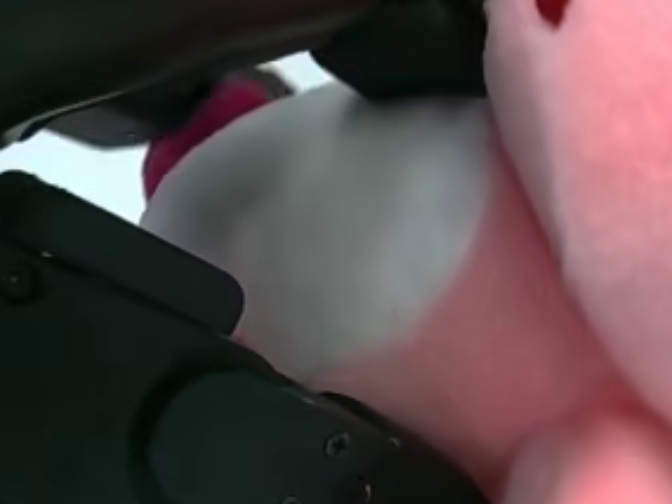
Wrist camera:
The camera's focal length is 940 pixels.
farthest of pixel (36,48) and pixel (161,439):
Pixel (161,439).
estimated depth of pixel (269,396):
10.1 cm.
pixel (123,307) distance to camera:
9.7 cm.
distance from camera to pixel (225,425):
9.9 cm.
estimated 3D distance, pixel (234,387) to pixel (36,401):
2.0 cm.
